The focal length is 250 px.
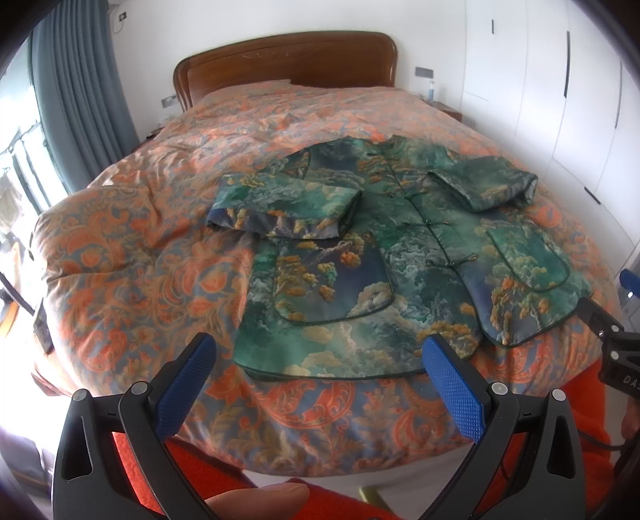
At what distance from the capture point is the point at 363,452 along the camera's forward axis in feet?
0.671

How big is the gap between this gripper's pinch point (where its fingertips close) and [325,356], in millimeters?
111

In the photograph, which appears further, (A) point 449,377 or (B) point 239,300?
(B) point 239,300

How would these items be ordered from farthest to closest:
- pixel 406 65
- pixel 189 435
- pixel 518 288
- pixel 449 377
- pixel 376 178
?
pixel 406 65 → pixel 376 178 → pixel 518 288 → pixel 189 435 → pixel 449 377

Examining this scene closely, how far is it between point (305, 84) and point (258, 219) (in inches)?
66.37

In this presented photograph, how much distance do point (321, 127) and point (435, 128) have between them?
0.451m

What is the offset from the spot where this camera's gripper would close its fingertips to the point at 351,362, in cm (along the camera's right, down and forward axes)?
(3.2, 5.8, 9.0)

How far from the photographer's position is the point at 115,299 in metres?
0.278

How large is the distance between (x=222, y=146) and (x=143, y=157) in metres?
0.452

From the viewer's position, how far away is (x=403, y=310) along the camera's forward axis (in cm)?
25.1

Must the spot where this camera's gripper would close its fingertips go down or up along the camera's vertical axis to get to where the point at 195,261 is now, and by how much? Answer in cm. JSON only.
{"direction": "up", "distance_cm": 4.1}

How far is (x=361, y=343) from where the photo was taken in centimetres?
23.2

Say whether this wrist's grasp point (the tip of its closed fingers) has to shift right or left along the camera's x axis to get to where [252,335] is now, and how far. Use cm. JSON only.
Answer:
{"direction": "left", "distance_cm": 6.9}

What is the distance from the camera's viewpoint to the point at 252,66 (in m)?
1.306

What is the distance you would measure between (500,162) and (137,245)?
2.719 feet

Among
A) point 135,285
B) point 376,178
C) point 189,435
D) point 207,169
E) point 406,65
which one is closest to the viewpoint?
point 189,435

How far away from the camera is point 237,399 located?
0.237m

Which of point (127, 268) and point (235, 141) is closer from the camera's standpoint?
point (127, 268)

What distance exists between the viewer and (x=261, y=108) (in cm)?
109.9

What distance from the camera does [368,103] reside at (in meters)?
1.067

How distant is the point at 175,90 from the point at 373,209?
194.8cm

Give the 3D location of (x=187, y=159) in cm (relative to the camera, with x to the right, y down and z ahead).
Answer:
(-44.2, -35.9, 69.6)

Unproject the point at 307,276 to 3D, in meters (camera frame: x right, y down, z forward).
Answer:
(-0.012, 0.014, 0.298)

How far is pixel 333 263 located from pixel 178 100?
2105mm

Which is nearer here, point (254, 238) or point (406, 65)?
point (254, 238)

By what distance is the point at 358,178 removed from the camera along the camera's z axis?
0.484m

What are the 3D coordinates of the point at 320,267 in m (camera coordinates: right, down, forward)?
(0.003, 0.002, 0.306)
